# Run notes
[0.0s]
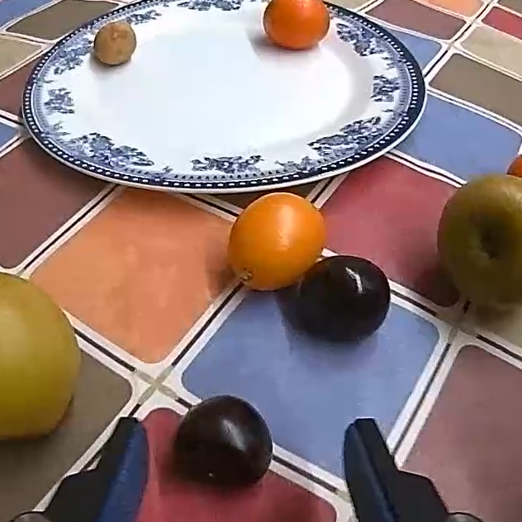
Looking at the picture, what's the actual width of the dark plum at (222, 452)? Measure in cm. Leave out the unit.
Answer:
2.8
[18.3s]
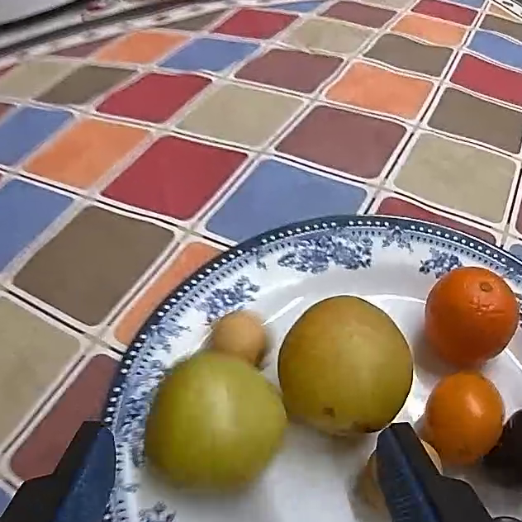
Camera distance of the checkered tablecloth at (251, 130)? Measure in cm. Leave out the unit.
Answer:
32.2
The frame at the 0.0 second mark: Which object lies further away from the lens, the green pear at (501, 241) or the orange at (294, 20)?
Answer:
orange
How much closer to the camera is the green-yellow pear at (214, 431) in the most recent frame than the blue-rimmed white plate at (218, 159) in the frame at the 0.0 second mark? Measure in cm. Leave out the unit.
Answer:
6.3
